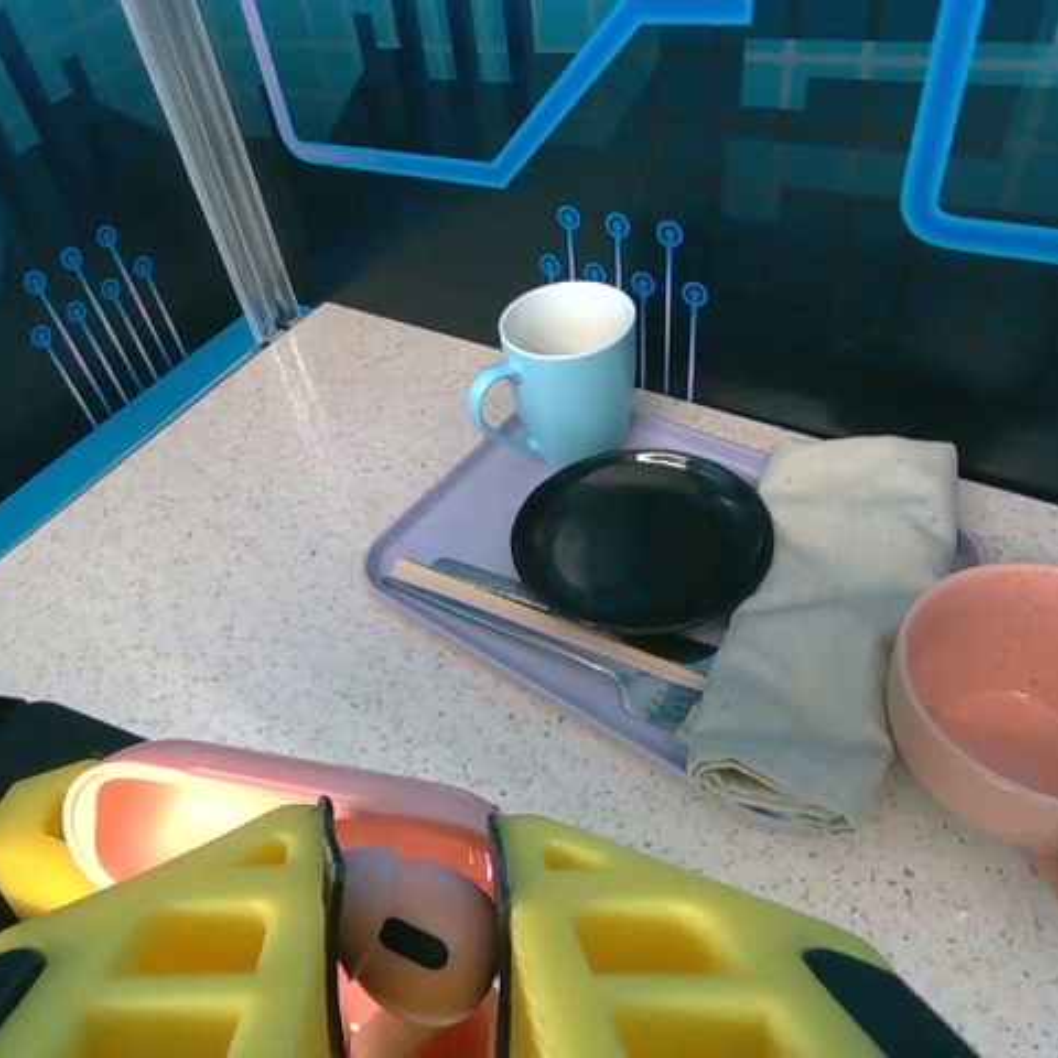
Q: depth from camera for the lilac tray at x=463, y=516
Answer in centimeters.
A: About 57.5 centimeters.
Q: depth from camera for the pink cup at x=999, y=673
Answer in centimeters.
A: About 40.1 centimeters.
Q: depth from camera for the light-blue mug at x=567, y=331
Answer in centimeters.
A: About 55.8 centimeters.
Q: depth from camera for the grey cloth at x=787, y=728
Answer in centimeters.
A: About 39.3 centimeters.
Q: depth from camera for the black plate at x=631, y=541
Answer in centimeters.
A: About 51.7 centimeters.
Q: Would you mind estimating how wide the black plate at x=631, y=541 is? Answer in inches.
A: Best guess: 5.8 inches.
